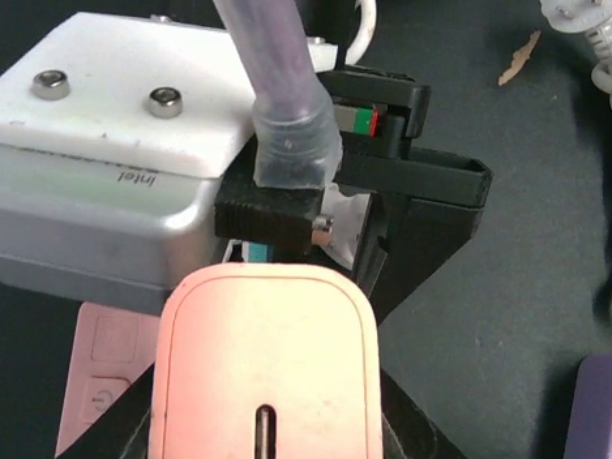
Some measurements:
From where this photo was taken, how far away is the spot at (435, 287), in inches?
9.5 inches
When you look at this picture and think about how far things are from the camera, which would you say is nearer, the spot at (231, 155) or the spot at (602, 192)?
the spot at (231, 155)
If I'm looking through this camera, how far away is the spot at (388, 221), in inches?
5.7 inches
